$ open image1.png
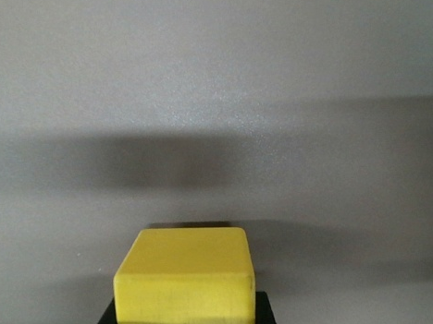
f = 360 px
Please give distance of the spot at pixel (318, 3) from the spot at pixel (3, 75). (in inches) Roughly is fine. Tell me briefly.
Roughly 6 inches.
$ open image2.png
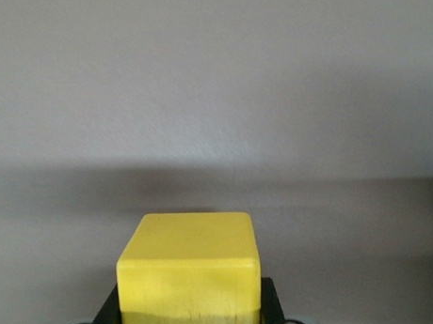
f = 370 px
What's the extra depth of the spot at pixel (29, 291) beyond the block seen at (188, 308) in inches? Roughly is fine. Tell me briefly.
Estimated 3 inches.
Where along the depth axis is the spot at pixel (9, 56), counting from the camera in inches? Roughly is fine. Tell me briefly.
8 inches or so.
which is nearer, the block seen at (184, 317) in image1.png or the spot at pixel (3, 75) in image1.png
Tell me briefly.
the block seen at (184, 317) in image1.png
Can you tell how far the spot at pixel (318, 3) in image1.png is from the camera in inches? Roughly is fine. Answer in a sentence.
The depth is 7 inches.
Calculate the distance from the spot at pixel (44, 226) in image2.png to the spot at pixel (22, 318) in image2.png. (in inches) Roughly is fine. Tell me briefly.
About 2 inches, straight-line.
